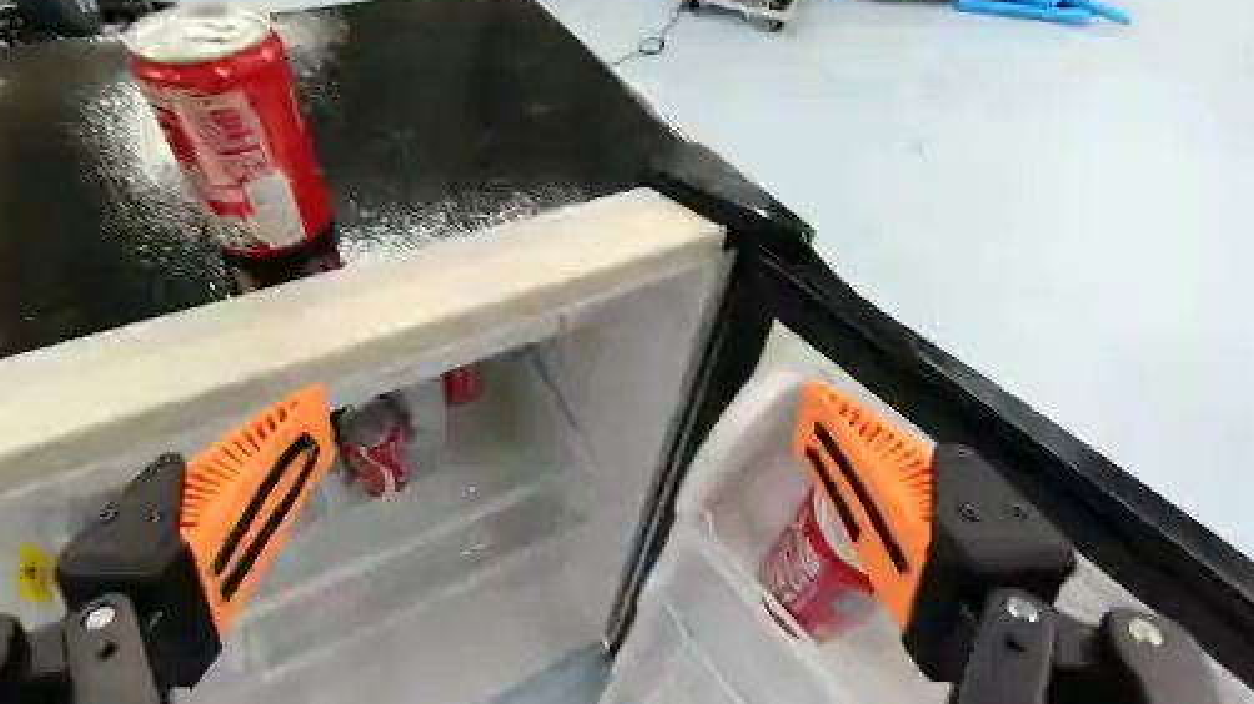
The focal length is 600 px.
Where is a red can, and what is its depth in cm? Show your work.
Position in the image: (241, 143)
Edges: (189, 8), (279, 254)
Size in pixels = sqrt((279 - 189)**2 + (254 - 8)**2) = 262 px
Physical size ~ 11.1 cm
Depth = focal length * physical size / size in pixels = 600 * 11.1 / 262 = 25.4 cm
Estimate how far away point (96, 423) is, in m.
0.226
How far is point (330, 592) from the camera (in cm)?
56.5
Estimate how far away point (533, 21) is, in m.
0.519
